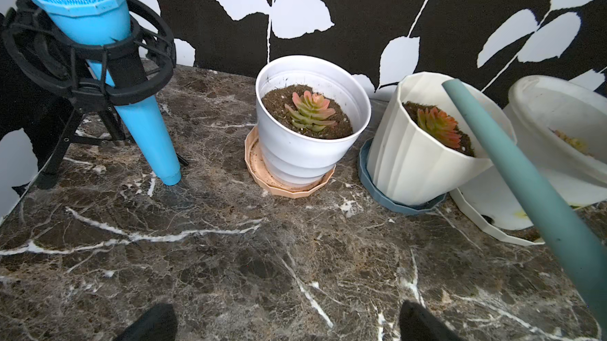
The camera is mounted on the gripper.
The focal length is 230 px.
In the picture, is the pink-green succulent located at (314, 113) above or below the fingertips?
Above.

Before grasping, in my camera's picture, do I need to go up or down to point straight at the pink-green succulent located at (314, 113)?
Up.

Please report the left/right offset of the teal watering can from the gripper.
Right: 6.7 inches.

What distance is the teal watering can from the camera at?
Roughly 5.8 inches.

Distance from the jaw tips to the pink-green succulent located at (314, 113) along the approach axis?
Roughly 8.3 inches.

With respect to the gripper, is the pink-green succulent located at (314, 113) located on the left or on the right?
Right.

